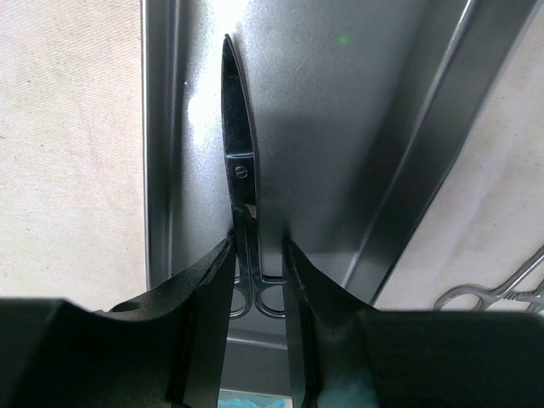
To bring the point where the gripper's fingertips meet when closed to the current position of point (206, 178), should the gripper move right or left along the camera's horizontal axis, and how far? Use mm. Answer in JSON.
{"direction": "left", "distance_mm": 20}

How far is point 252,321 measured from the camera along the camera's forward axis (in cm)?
18.2

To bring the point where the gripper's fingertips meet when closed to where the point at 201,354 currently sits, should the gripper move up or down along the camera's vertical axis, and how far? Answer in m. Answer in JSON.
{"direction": "down", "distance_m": 0.021}

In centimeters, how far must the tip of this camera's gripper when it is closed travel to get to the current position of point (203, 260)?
4.0

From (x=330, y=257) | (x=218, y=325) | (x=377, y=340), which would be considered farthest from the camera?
(x=330, y=257)

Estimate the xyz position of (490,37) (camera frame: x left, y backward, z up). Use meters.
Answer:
(-0.066, -0.100, 0.051)

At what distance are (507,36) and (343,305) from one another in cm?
9.3

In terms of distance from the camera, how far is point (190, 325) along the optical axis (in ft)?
0.249

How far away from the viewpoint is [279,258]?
0.156 meters

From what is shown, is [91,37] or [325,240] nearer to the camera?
[91,37]

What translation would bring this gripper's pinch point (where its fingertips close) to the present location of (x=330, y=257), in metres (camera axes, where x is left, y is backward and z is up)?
(-0.034, -0.005, -0.006)

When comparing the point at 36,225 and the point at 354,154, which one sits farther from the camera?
the point at 36,225

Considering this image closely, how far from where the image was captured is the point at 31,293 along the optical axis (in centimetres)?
17.3

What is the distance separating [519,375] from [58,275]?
0.615 ft

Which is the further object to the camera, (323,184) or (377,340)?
(323,184)

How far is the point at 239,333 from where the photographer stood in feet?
0.618

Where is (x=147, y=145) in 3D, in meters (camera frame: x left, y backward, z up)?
(0.042, -0.113, 0.021)

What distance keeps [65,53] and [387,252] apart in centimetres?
13.7

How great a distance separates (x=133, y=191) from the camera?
0.136 m

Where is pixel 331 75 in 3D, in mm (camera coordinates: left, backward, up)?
(-20, -109, 43)

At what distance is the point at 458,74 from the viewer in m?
0.107

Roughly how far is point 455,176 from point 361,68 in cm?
5.8

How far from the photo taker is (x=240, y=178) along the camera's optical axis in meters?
0.130

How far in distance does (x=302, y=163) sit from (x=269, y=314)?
9.0 cm

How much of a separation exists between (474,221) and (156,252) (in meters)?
0.138

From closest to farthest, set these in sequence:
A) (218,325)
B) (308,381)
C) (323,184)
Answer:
(308,381) → (218,325) → (323,184)

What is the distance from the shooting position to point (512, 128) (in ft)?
0.387
